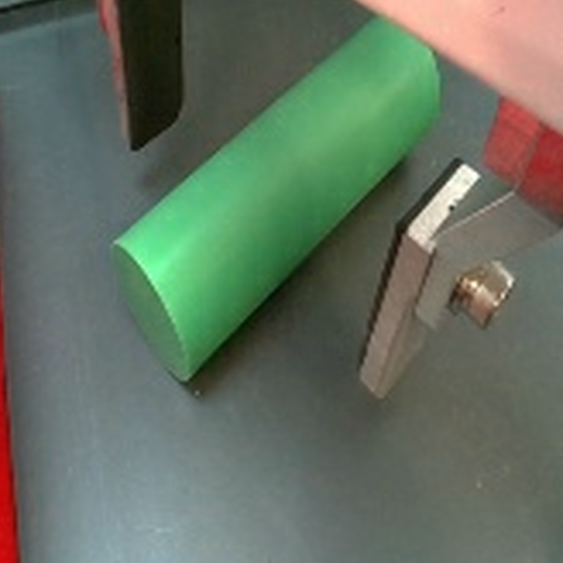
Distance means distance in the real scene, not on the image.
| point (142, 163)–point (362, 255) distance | 3.1 inches. |
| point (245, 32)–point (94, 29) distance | 2.4 inches. |
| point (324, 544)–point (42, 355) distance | 3.4 inches. |
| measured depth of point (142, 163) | 7.2 inches. |
